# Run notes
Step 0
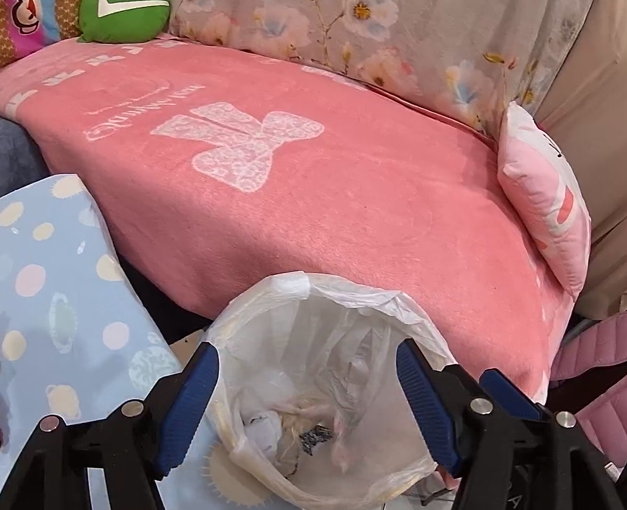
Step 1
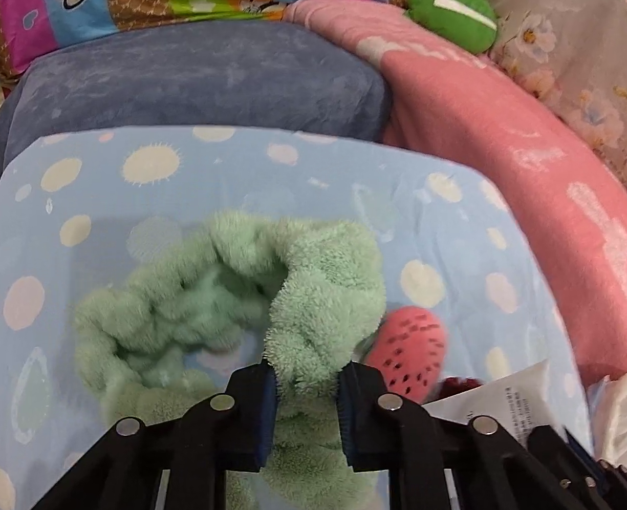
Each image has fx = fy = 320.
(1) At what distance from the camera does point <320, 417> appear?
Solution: about 106 mm
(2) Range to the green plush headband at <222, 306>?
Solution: about 165 mm
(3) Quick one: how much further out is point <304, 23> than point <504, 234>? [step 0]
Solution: about 252 mm
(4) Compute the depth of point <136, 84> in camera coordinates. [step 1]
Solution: about 357 mm
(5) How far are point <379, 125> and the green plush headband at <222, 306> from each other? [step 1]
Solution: about 609 mm
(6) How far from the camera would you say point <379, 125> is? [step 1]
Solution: about 648 mm
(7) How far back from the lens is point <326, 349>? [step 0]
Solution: about 423 mm
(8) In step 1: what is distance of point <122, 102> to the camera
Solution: about 336 mm
